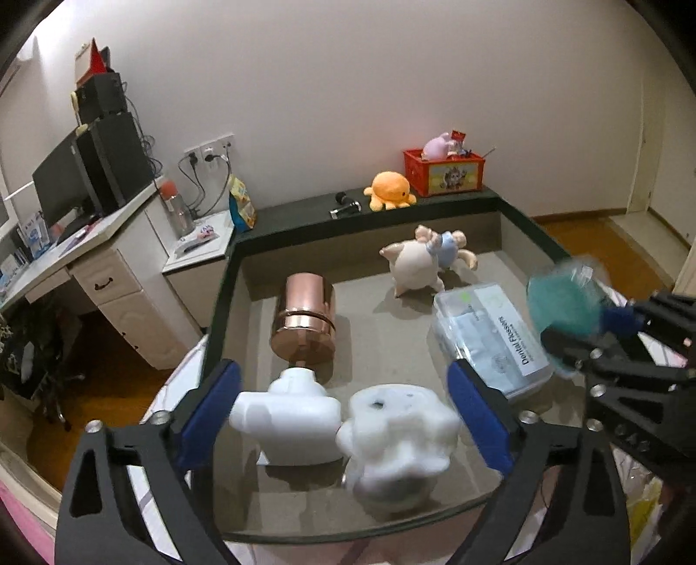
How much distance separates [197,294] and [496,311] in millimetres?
1069

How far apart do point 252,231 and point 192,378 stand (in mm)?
918

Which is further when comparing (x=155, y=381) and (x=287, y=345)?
(x=155, y=381)

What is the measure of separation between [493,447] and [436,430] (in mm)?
25

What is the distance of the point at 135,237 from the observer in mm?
731

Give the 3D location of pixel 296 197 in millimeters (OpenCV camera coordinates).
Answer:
(-209, -413, 1190)

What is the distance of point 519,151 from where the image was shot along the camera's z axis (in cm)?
115.1

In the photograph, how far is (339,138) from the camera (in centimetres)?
103.7

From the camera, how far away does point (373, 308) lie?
0.734 ft

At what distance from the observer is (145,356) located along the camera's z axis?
3.126ft

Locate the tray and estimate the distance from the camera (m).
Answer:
(383, 317), 0.215 m

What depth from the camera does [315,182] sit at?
1159 mm

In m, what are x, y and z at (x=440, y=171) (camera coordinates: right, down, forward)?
(0.407, -0.474, 0.983)

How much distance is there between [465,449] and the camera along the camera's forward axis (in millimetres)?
125

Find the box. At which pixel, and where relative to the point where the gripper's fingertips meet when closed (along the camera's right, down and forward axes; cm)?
[217,312], offset (-8.6, -1.6, 4.2)

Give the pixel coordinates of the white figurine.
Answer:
[398,443]

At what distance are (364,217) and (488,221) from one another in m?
0.137

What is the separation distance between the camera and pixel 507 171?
4.048 feet

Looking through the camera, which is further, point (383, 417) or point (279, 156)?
point (279, 156)

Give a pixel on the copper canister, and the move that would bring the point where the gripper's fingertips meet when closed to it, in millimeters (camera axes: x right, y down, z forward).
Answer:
(304, 320), offset (-23, -13, 39)

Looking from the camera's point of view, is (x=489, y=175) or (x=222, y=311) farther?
(x=489, y=175)
